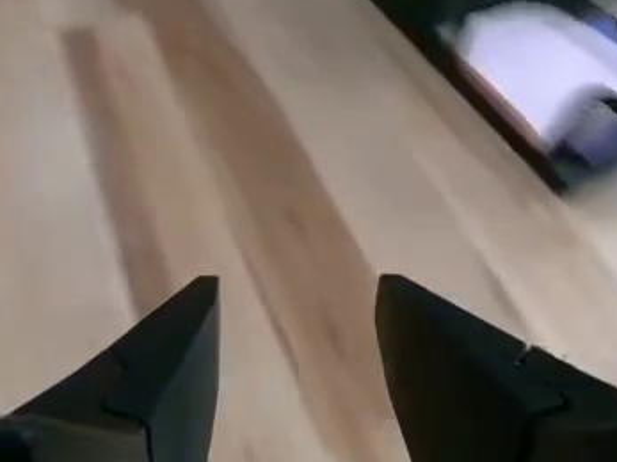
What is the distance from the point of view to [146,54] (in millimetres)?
274

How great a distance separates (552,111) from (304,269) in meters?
0.13

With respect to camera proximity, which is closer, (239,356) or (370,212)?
(239,356)

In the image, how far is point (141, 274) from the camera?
210 mm

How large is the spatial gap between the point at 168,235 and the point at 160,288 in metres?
0.02

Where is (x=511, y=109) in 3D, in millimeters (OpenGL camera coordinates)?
(89, 54, -259)

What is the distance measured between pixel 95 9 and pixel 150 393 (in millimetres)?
280

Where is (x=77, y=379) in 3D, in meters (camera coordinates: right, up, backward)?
(-0.026, -0.017, -0.063)

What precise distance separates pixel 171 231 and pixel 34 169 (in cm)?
6.6

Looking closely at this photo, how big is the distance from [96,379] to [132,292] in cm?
14.8

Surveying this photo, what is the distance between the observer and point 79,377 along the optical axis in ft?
0.21

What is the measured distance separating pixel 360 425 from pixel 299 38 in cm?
19.2

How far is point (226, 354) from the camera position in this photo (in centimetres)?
19.8

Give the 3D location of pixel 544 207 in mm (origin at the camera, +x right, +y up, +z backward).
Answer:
(98, 10, -250)

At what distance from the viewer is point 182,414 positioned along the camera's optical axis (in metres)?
0.07

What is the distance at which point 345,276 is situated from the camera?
0.723ft

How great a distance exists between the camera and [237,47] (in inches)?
11.15

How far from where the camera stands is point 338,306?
213 millimetres

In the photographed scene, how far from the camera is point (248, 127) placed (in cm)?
25.5

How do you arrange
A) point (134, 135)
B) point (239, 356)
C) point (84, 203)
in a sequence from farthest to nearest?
point (134, 135)
point (84, 203)
point (239, 356)

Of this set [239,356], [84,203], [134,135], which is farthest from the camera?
[134,135]

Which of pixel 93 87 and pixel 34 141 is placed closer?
pixel 34 141
